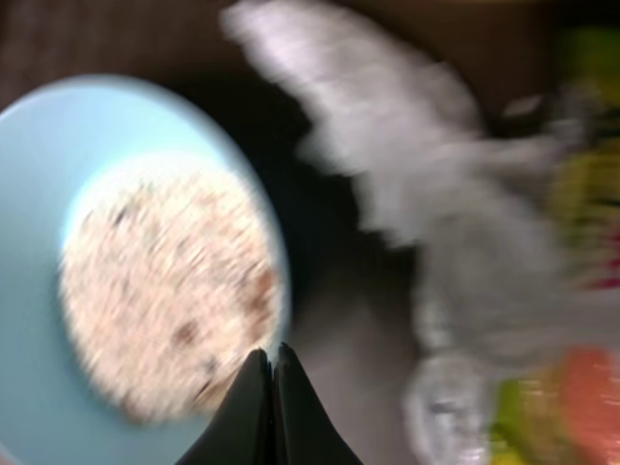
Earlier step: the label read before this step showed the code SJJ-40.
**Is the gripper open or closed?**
It looks closed.

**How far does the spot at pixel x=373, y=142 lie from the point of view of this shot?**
0.131 metres.

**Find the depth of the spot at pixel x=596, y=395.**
0.122 metres.

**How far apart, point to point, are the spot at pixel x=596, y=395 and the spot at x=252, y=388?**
0.101 metres.

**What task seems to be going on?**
The gripper seems to be working at a bowl of pale, grainy food, perhaps to pick up or move the bowl.

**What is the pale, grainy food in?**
It is in a light blue bowl.

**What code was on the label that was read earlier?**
The label showed the code SJJ-40.

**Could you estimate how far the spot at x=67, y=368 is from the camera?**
0.154 metres.

